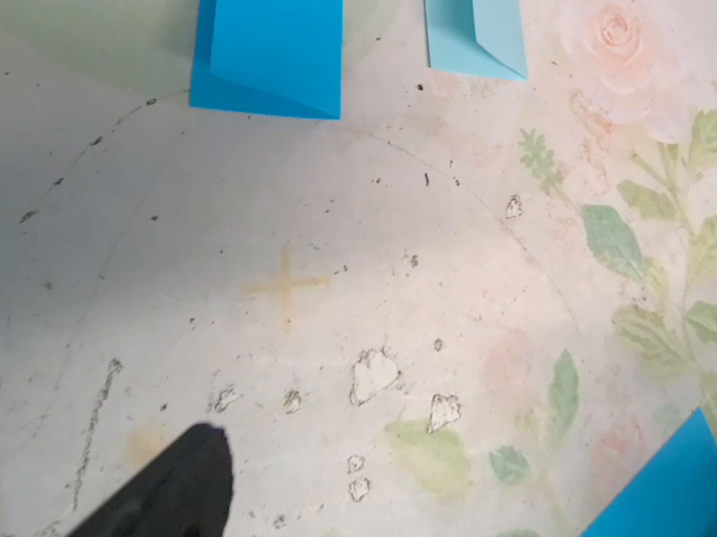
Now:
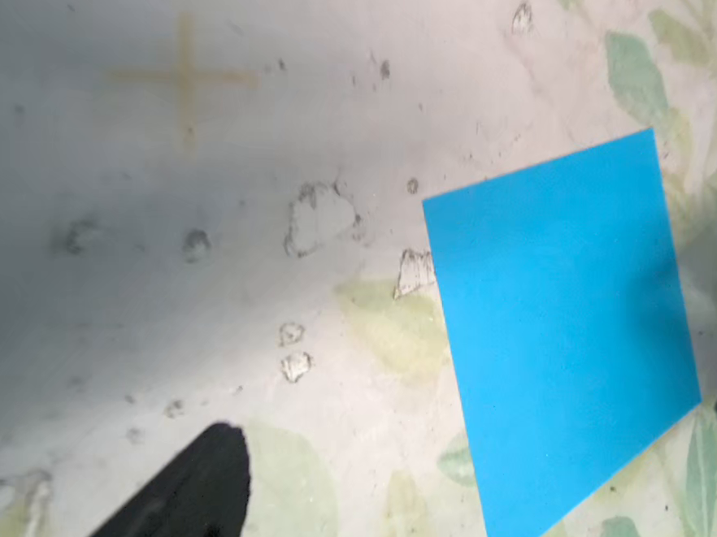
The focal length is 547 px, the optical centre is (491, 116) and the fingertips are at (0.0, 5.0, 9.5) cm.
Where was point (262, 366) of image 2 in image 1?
[336, 489]
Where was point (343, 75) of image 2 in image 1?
[386, 270]
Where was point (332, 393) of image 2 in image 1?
[385, 510]
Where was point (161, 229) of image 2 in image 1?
[271, 391]
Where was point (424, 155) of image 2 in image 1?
[445, 320]
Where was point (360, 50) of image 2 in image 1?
[397, 250]
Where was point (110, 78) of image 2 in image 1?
[241, 293]
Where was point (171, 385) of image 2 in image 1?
[277, 504]
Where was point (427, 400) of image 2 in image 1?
[457, 516]
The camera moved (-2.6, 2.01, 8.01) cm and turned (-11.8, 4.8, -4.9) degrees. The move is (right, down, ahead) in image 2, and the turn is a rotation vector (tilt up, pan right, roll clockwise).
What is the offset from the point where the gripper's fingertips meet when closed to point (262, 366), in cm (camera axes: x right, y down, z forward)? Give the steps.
Match in image 1: (336, 489)
Lens distortion: small, but non-square pixels can throw off triangulation
Depth: about 14.7 cm
Right of the camera: about -6.1 cm
Down from the camera: about 6.3 cm
Offset = (right, down, depth) - fingertips = (-6.1, 6.3, 14.7) - (0.0, 5.0, 9.5) = (-6.1, 1.3, 5.2) cm
If I closed now, would that point be between the fingertips? no
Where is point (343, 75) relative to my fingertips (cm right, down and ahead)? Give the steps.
Match in image 1: (386, 270)
Lens distortion: small, but non-square pixels can throw off triangulation
Depth: about 16.6 cm
Right of the camera = (x - centre x) * depth / focal length = (343 - 491) * 16.6 / 547 = -4.5 cm
Down from the camera = (y - centre y) * depth / focal length = (75 - 116) * 16.6 / 547 = -1.2 cm
Offset = (right, down, depth) - fingertips = (-4.5, -1.2, 16.6) - (0.0, 5.0, 9.5) = (-4.5, -6.2, 7.1) cm
If I closed now, would that point be between the fingertips? no
